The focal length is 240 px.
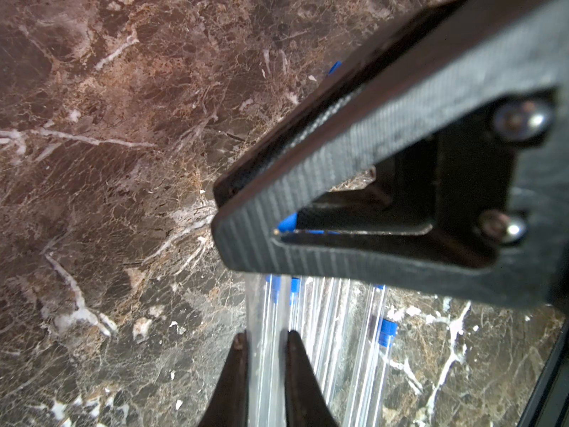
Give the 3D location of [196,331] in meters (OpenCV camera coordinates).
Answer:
(-0.069, 0.086, 0.182)

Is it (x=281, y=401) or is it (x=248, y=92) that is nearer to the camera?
(x=281, y=401)

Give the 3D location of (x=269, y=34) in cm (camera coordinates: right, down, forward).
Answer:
(-1.6, -16.5, 23.0)

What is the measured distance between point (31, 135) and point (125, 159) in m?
0.066

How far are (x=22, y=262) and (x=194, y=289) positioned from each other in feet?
0.387

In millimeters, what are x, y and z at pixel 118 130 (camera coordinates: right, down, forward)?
(-133, -63, 178)

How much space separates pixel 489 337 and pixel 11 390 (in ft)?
1.350

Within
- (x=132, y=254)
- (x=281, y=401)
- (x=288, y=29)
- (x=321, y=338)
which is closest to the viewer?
(x=281, y=401)

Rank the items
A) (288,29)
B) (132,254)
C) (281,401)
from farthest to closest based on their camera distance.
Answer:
(288,29)
(132,254)
(281,401)

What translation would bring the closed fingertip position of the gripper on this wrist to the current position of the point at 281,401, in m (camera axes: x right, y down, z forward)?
(0.007, 0.055, 0.048)

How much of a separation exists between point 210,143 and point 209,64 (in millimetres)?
70

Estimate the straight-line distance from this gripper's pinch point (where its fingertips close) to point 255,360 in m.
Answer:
0.048

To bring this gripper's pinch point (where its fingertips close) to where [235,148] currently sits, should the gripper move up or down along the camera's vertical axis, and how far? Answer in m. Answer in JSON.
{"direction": "up", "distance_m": 0.102}

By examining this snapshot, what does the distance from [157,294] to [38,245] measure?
88 mm

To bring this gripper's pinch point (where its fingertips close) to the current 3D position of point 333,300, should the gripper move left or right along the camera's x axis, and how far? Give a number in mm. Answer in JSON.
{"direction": "right", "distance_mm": 52}

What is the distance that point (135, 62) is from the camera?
18.7cm

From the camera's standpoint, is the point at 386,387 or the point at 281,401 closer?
the point at 281,401

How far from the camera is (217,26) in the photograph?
0.214 m

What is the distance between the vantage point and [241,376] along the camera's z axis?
0.071m

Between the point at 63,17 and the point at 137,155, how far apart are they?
0.397 ft

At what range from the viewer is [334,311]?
0.723 ft

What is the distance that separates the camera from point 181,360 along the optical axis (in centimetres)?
17.7

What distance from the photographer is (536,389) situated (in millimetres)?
286

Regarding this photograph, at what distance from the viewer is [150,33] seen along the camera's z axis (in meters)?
0.194

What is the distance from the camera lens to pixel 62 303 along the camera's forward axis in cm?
15.6

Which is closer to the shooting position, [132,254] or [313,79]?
[132,254]

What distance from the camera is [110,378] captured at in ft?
0.527
